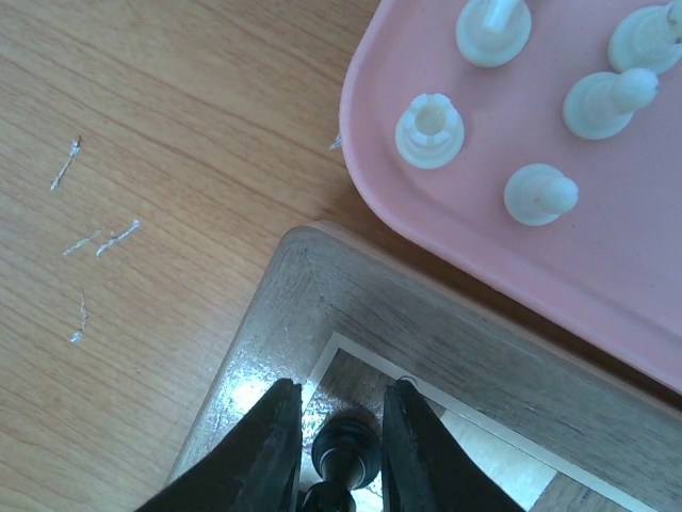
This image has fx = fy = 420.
Please report the distance between the lens and the spot at pixel (356, 74). No need to be exact.
=> Somewhere near 11 centimeters.
Estimate how far from the lens the spot at pixel (343, 406) is. No need to be exact.
=> It's roughly 11 centimeters from the lens.
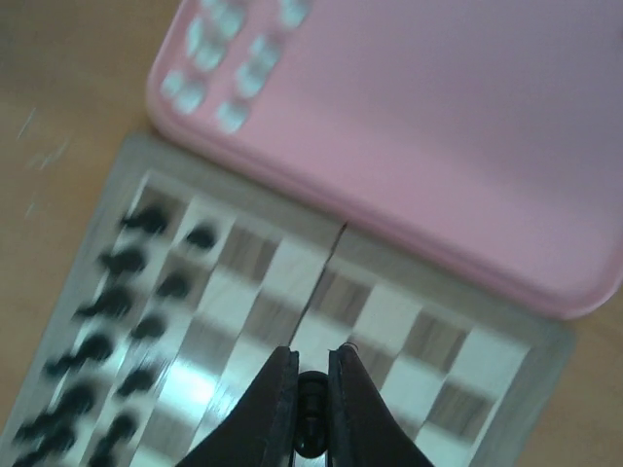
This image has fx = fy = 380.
Please report the distance between the lens and the spot at pixel (286, 192). No need to be exact.
=> Somewhere near 23 centimeters.
Estimate how far from the lens the spot at pixel (456, 71) is. No need to be exact.
=> It's roughly 23 centimeters from the lens.
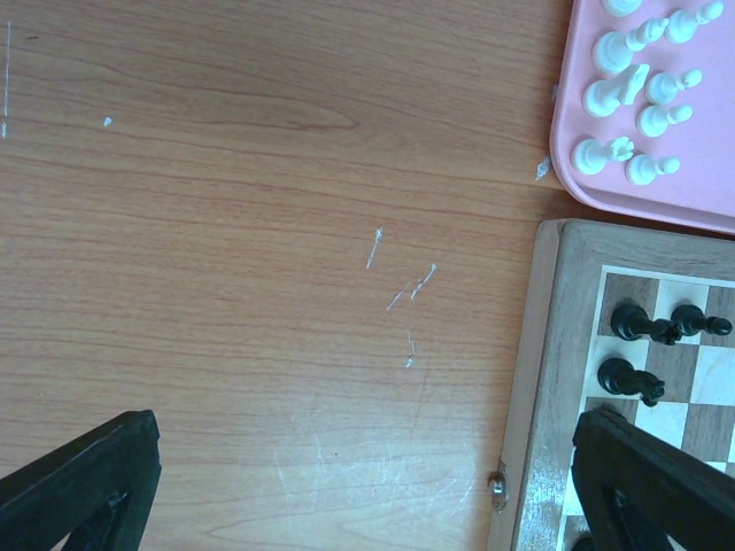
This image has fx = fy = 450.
Please report the distance between the lens and the spot at pixel (656, 92). No need to be exact.
=> Somewhere near 23 centimeters.
Estimate how far from the lens the spot at pixel (39, 134) is. No need to be exact.
=> It's roughly 19 centimeters from the lens.
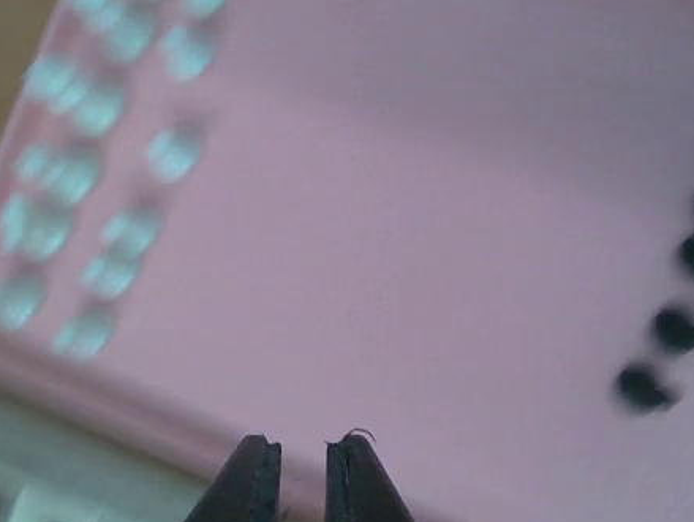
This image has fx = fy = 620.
Please report the distance between the lens and the spot at pixel (588, 22). No need to be exact.
=> Somewhere near 23 centimeters.
Estimate how far from the lens the spot at pixel (471, 155) is. No need to be exact.
=> It's roughly 23 centimeters from the lens.
